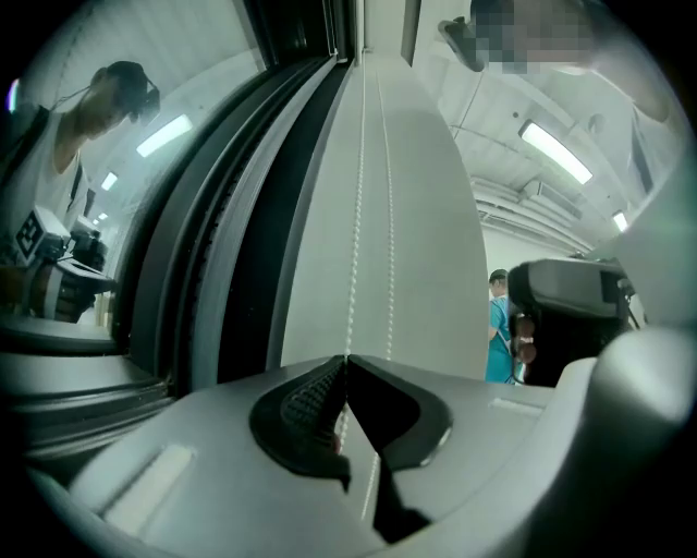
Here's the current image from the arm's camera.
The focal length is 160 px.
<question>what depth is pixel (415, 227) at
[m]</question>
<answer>roughly 0.178 m</answer>
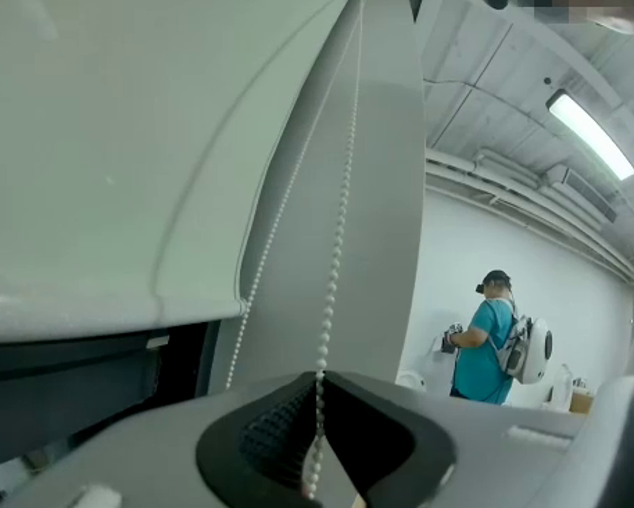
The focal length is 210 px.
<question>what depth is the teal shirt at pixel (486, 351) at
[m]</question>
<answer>roughly 1.035 m</answer>
